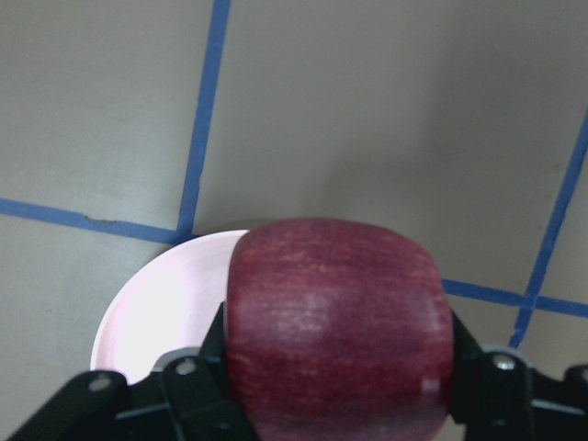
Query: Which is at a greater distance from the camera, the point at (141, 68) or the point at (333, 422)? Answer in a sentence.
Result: Depth comparison of the point at (141, 68) and the point at (333, 422): the farther is the point at (141, 68).
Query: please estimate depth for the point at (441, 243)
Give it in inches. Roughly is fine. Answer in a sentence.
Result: From the look of it, the point at (441, 243) is 11 inches from the camera.
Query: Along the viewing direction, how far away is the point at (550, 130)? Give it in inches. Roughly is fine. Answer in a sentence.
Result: From the look of it, the point at (550, 130) is 11 inches from the camera.
